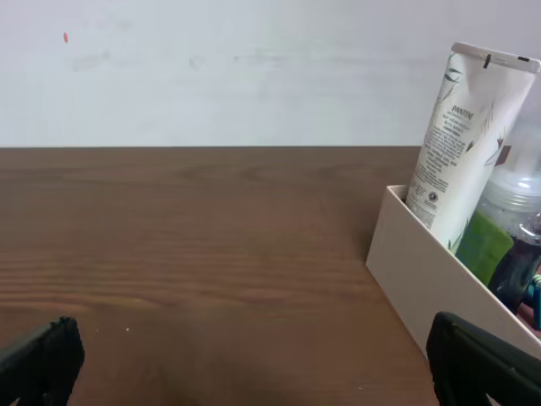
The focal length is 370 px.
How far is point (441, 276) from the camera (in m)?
0.257
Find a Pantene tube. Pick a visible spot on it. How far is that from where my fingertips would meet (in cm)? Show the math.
Where the fingertips would meet: pixel (243, 333), depth ≈ 9.5 cm
Pantene tube: pixel (489, 77), depth ≈ 23.8 cm
Ahead = object depth − fingertip depth = 23.8 − 9.5 = 14.3 cm
Right of the fingertips ≈ 16.0 cm
Down from the fingertips ≈ -11.7 cm
Total distance = √(ahead² + right² + down²) = √(14.3² + 16.0² + (-11.7)²) = 24.4 cm
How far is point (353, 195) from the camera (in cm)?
49.5
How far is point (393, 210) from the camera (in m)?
0.318
